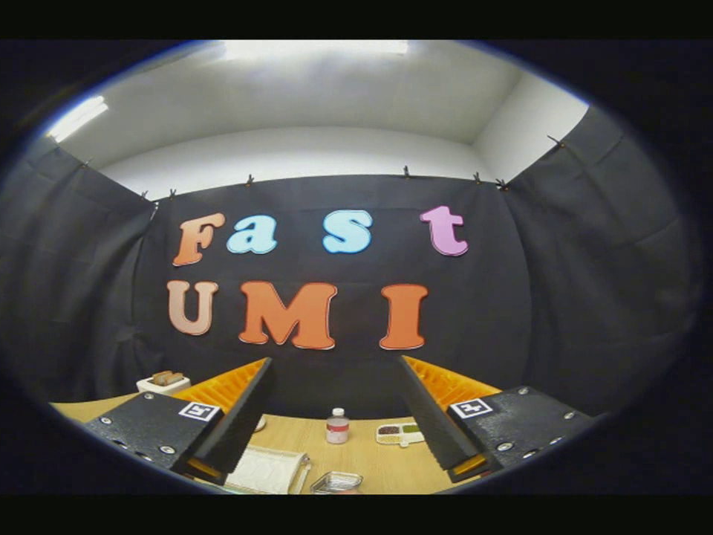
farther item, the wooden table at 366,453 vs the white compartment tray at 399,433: The white compartment tray.
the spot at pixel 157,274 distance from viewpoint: 99.1 centimeters.
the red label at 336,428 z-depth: 54.5 centimeters.
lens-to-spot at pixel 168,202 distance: 112.3 centimeters.
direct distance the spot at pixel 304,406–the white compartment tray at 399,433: 40.5 centimeters.
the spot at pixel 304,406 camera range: 79.8 centimeters.
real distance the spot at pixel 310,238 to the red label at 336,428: 82.7 centimeters.
